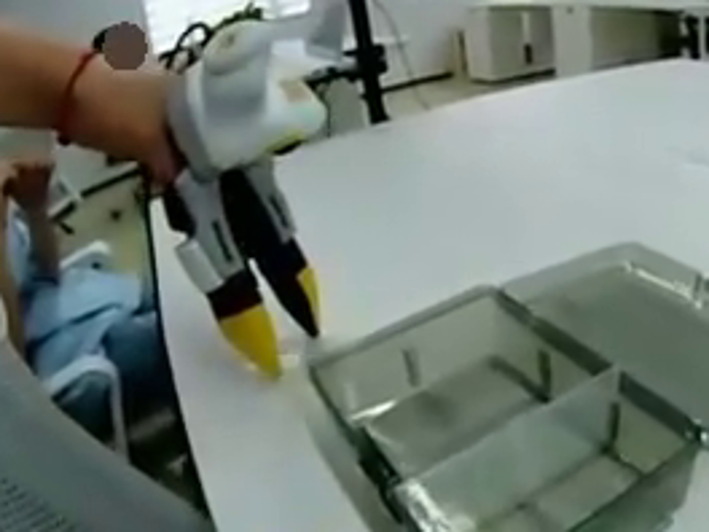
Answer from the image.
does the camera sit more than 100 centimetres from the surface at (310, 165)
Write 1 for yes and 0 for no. 0
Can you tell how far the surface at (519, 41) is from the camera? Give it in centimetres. 460.6 centimetres
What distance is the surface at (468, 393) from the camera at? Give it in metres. 0.306 metres
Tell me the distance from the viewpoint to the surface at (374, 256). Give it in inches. 19.3 inches
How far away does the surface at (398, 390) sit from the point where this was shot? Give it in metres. 0.312 metres
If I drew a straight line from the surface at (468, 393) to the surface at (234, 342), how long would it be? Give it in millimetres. 139 millimetres
